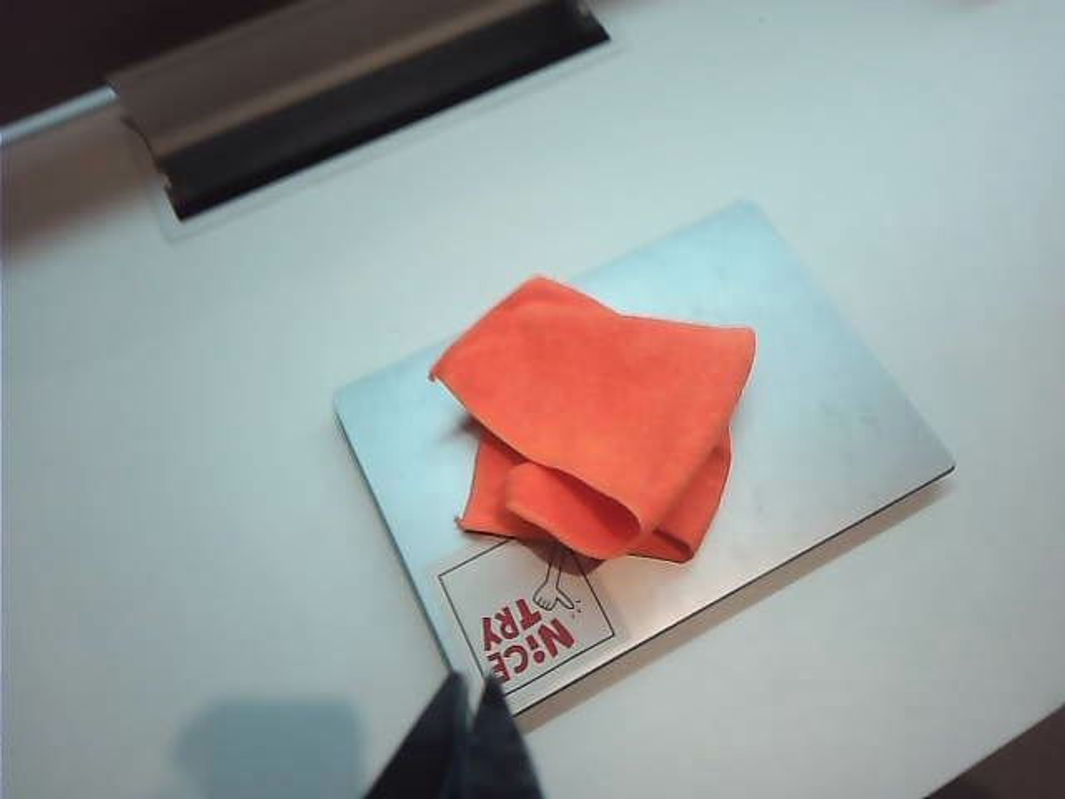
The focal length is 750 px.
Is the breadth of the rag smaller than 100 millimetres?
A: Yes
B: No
B
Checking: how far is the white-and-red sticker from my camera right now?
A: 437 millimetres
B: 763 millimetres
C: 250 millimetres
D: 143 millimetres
A
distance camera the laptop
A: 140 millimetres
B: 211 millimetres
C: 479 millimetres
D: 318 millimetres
C
